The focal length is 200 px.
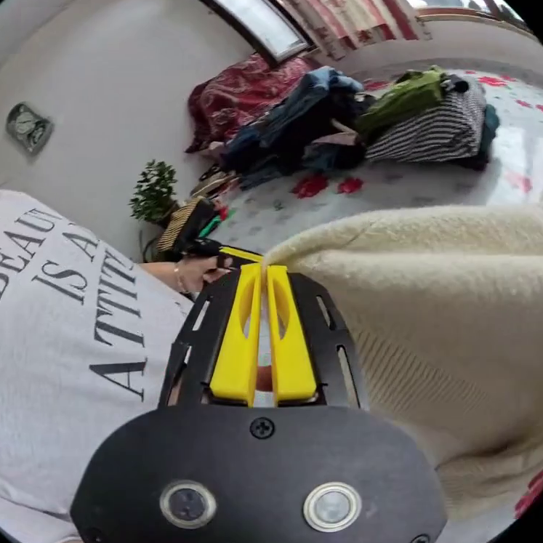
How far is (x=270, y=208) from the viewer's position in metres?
0.773

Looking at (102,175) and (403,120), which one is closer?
(403,120)

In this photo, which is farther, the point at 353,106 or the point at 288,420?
the point at 353,106

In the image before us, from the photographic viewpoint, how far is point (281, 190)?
80.4 centimetres

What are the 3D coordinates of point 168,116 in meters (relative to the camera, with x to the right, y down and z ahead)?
(-0.828, -1.286, 1.259)

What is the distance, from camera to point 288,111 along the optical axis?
54.7cm

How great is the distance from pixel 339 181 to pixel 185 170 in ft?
4.670

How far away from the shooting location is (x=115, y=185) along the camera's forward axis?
1253mm

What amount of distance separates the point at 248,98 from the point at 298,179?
98.0 centimetres

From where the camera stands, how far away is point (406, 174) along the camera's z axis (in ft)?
1.535

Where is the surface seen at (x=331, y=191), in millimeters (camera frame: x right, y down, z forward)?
(196, -257, 621)

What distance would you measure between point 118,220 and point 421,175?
6.296 ft

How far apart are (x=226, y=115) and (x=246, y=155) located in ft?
2.166

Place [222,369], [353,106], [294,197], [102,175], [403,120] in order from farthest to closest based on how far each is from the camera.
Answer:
[102,175] → [294,197] → [353,106] → [403,120] → [222,369]

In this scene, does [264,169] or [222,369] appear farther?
[264,169]

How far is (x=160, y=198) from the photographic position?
1.151 meters

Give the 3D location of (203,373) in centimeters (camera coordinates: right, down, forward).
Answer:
(-2.3, 3.5, 6.2)

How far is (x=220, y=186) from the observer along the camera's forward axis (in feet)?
4.254

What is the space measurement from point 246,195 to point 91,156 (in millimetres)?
1371

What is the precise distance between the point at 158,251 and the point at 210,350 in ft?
4.046

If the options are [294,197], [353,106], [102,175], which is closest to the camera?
[353,106]

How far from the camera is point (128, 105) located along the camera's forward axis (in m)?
1.031

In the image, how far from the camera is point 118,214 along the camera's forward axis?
4.430ft
